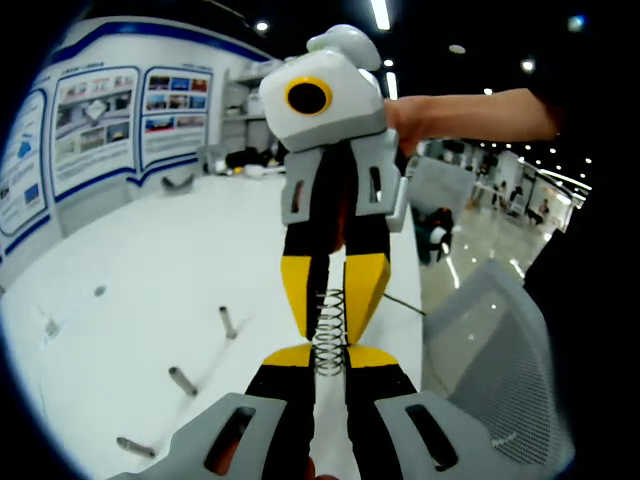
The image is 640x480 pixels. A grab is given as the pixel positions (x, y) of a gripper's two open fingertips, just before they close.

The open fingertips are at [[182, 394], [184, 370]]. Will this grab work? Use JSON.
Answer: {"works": true}

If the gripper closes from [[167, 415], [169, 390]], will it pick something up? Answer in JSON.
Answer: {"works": false, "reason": "misses"}

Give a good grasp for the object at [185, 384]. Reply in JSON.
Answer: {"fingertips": [[164, 382], [204, 381]]}

